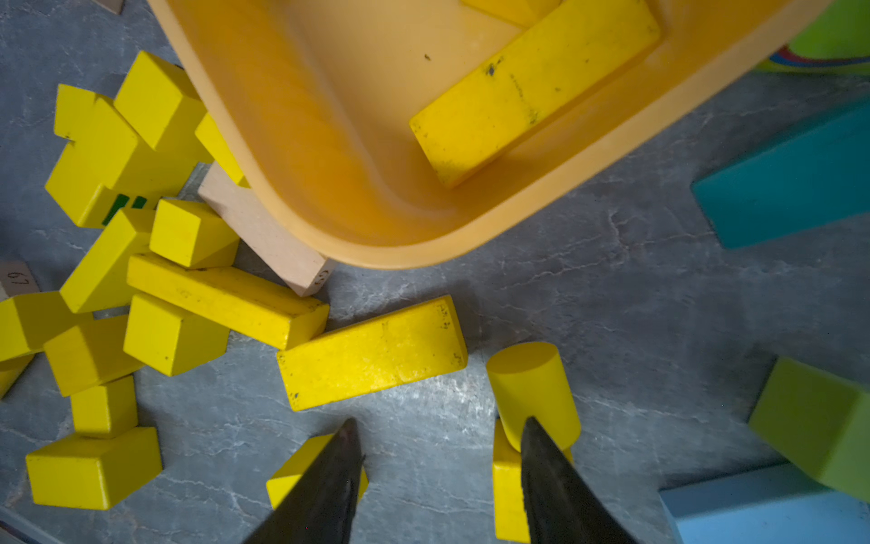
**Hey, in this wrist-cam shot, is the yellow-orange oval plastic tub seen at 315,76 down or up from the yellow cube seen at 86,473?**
up

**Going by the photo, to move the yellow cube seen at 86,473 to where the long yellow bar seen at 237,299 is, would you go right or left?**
right

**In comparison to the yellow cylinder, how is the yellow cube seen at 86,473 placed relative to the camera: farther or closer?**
farther

